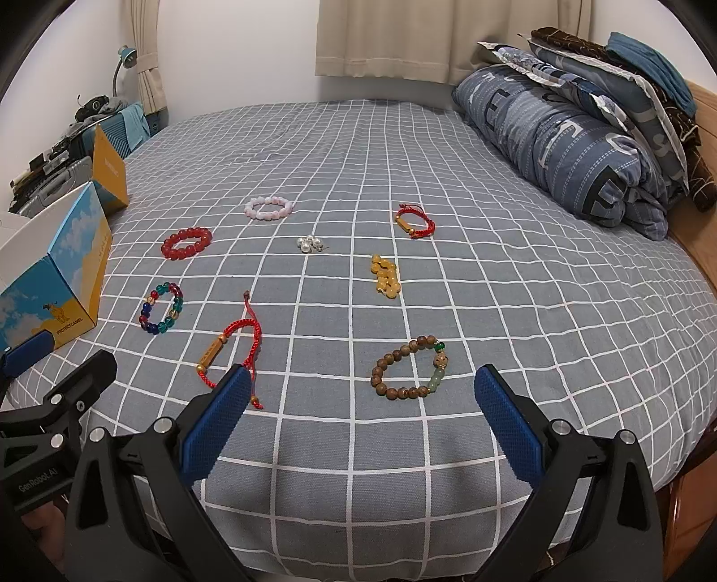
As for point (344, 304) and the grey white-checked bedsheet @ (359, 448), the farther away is point (344, 304).
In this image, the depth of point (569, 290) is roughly 10.8 inches.
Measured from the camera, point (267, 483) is 5.3 inches away.
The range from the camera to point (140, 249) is 12.1 inches.
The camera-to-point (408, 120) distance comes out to 33.7 inches.
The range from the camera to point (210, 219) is 14.5 inches.
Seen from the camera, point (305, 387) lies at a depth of 7.6 inches.
